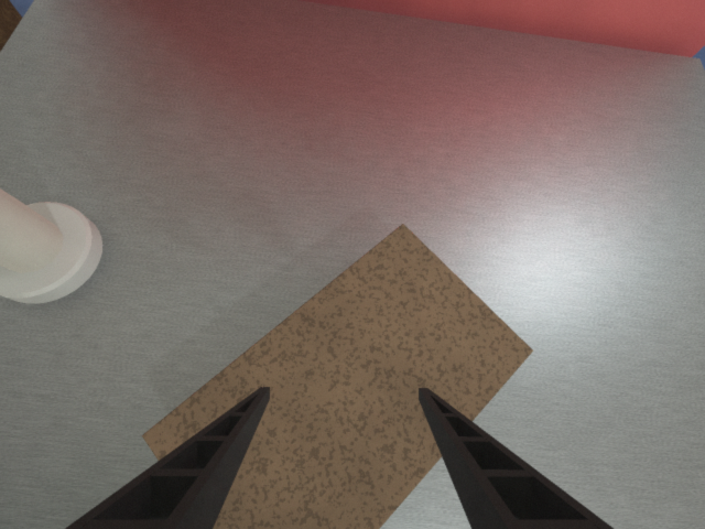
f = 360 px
Operator: Could you estimate how far the box near 353,391 is from the camera (centimeters)? Reply in plain English.
Robot: Looks like 24.5 centimeters.
Operator: Does the camera see the surface at 130,420 at a greater distance than the surface at 259,103?
Robot: no
Operator: Camera-to-surface at 105,380 range (centimeters)? Reply in plain English.
Robot: Depth: 28.9 centimeters.
Operator: How far apart are the surface at 563,45 and the surface at 259,103 in real space, point to point (centimeters)? Reply in plain English.
Robot: The distance is about 41.8 centimeters.
Operator: Which is further into the scene, the surface at 563,45 or the surface at 470,280? Reply in plain English.
Robot: the surface at 563,45
Operator: Tell me the distance between the camera and the surface at 170,292. Measure in centimeters. Reply in plain English.
Robot: The camera is 31.9 centimeters from the surface at 170,292.
Operator: How far do you reckon the surface at 170,292 is from the box near 353,391 (centimeters)? Reply in plain English.
Robot: 18.9 centimeters or so.
